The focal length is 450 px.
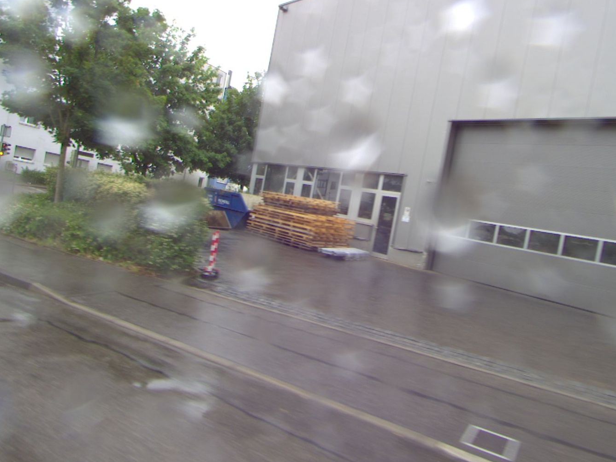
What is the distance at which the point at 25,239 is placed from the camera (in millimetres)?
10924

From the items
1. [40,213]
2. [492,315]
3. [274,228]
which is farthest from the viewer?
[274,228]

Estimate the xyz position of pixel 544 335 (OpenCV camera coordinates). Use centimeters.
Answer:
(420, 179, 800)

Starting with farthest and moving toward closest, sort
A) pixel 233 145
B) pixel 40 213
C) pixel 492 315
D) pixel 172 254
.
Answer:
pixel 233 145
pixel 40 213
pixel 492 315
pixel 172 254

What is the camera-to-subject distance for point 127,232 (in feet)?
36.1

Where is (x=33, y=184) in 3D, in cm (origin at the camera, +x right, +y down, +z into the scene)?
(-2395, -392, 4031)

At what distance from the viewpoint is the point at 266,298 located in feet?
25.6

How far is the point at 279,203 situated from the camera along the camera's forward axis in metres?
17.2

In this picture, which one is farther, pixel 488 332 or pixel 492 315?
pixel 492 315

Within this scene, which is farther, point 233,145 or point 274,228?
point 233,145

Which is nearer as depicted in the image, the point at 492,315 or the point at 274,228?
the point at 492,315

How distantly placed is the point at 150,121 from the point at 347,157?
10.1 metres

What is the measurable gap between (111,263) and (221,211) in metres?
9.80

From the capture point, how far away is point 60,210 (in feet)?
39.0

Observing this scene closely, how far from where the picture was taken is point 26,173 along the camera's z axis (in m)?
39.9

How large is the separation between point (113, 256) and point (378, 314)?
5610mm

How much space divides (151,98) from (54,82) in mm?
2911

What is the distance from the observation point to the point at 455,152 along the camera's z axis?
51.0 feet

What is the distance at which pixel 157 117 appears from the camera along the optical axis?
22213 millimetres

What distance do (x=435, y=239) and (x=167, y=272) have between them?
1009cm

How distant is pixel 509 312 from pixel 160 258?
290 inches

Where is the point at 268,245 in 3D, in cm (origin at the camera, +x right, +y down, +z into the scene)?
(-133, 47, 1556)

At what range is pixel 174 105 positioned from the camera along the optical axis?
23.8 metres
